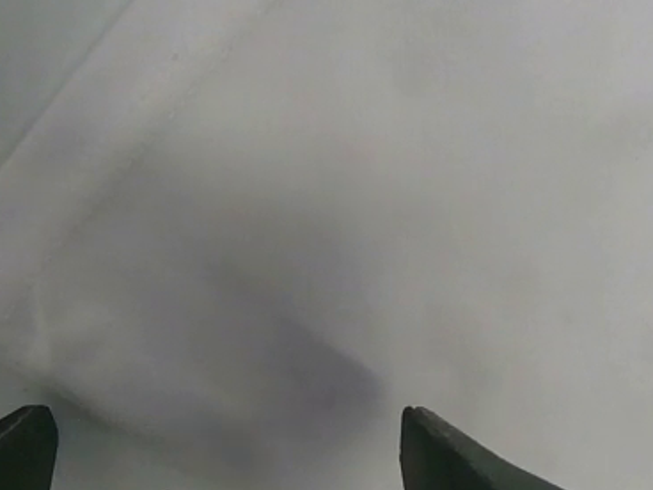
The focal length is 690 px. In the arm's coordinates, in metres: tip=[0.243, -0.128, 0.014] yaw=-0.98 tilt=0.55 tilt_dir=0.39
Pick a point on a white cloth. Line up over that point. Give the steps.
White cloth: at (460, 146)
Spot straight below the gripper: (219, 406)
Offset right in the image ≈ 0.051 m
Offset up in the image ≈ 0.058 m
Image right, in the arm's axes = (cos(yaw), sin(yaw)) = (cos(-0.98), sin(-0.98)) = (0.557, -0.830)
Image up, in the arm's axes = (-sin(yaw), cos(yaw)) = (0.830, 0.557)
Move = offset right * image right + offset up * image up = 0.051 * (0.557, -0.830) + 0.058 * (0.830, 0.557) = (0.077, -0.010) m
Target = tip + move = (0.243, -0.128) + (0.077, -0.010) = (0.320, -0.138) m
Distance to move = sqrt(0.077^2 + (-0.010)^2) = 0.078 m
Already lined up (within 0.02 m)? 0.078 >= 0.02, so no
